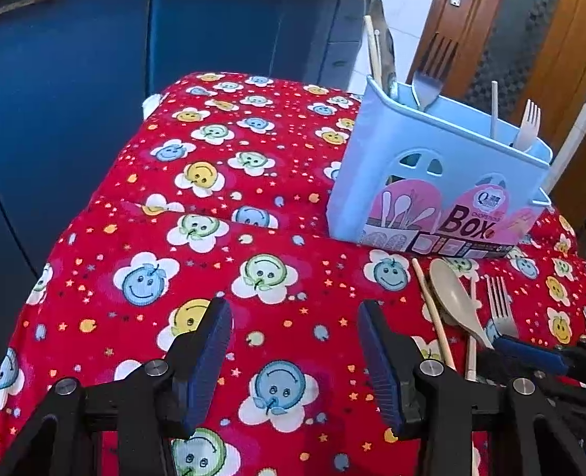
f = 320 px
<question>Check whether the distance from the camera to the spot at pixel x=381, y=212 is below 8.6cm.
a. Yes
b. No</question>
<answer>b</answer>
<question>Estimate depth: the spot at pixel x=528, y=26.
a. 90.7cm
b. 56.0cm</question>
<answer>a</answer>
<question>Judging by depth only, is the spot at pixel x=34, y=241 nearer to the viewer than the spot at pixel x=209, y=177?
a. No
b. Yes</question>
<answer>a</answer>
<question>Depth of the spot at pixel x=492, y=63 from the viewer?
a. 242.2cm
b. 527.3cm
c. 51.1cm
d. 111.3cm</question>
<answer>d</answer>
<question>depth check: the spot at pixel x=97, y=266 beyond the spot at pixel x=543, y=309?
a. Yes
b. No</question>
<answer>b</answer>
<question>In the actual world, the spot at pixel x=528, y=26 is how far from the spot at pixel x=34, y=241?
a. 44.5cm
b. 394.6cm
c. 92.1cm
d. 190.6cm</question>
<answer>d</answer>
